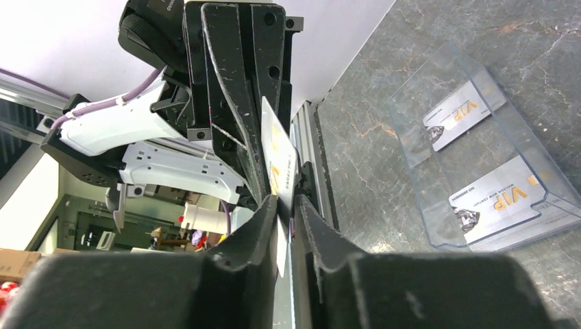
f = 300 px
Operator: Please tell me the depth of the point at (156, 23) as seen from the camera.
[A] 35.9cm [B] 53.8cm [C] 24.0cm
Robot: [C]
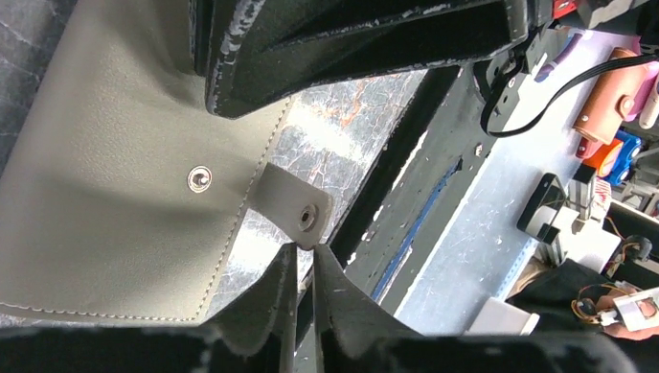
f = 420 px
Operator: Please tell me the depth of the point at (577, 117) as seen from the camera.
[A] 33.5cm [B] 54.0cm
Robot: [B]
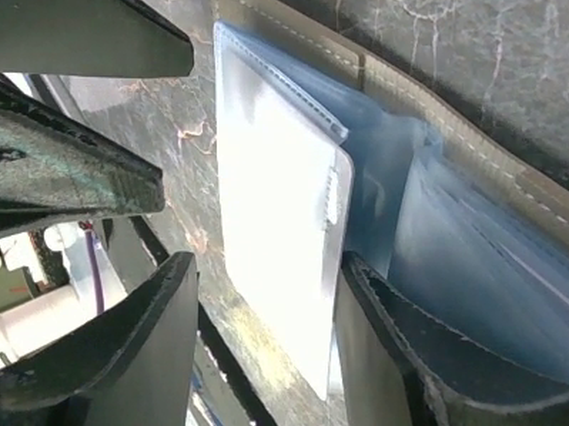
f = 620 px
Operator: Please tell me the depth of the point at (508, 222) as seen from the camera.
[A] 10.6cm [B] 20.7cm
Robot: [A]
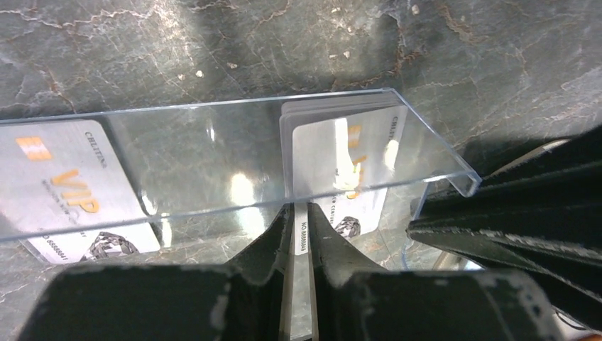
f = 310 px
Operator: Please tell me the depth of the point at (568, 170) as seen from the camera.
[A] 9.6cm [B] 2.4cm [C] 4.8cm [D] 19.1cm
Robot: [A]
